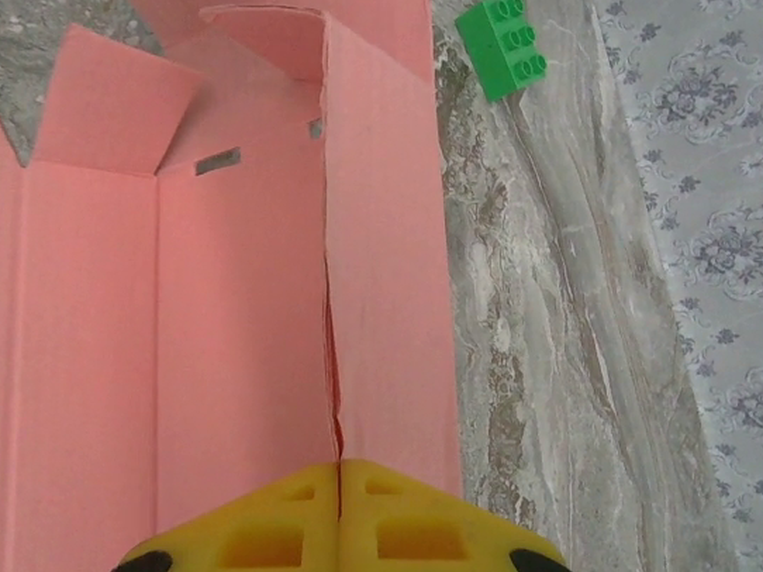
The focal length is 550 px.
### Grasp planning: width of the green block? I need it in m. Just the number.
0.037

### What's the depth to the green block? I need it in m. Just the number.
0.279

